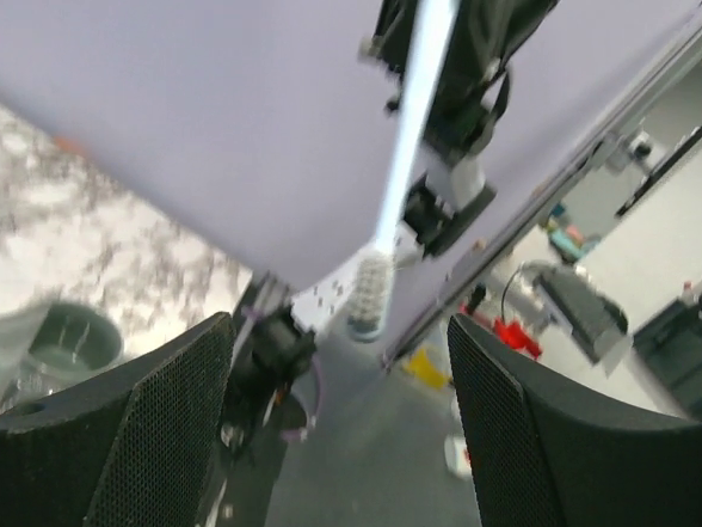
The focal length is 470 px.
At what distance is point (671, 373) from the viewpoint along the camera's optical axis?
7.280 feet

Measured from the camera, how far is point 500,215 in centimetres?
84.1

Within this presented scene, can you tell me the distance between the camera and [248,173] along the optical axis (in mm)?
855

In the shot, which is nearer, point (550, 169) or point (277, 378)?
point (277, 378)

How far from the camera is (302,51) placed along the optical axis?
75.6 centimetres

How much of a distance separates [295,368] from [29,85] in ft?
2.279

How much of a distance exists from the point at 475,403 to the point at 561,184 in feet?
2.486

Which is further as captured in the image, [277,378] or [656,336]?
[656,336]

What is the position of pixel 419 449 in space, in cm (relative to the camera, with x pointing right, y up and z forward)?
(12.2, -33.1, 82.7)

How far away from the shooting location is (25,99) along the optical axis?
2.706 feet

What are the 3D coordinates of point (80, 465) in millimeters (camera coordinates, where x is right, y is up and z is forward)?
(-40, -30, 69)

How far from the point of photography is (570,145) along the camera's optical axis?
77.8 centimetres

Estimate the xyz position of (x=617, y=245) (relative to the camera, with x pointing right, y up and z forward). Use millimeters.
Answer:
(1769, 119, 3043)

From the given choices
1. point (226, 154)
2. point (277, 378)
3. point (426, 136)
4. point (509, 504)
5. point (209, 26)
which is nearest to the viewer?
point (509, 504)

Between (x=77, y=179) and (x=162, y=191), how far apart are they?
0.142 m

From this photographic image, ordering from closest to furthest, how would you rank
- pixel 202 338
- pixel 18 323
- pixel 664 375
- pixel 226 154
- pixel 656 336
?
pixel 202 338
pixel 18 323
pixel 226 154
pixel 664 375
pixel 656 336

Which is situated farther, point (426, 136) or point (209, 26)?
point (209, 26)

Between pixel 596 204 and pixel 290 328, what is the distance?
3.574m

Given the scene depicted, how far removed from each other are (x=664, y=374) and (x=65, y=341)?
8.496ft

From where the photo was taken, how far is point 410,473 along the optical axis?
76.1 centimetres

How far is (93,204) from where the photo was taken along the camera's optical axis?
2.522 feet

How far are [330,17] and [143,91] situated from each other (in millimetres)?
344

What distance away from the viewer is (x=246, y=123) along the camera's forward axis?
2.677 ft
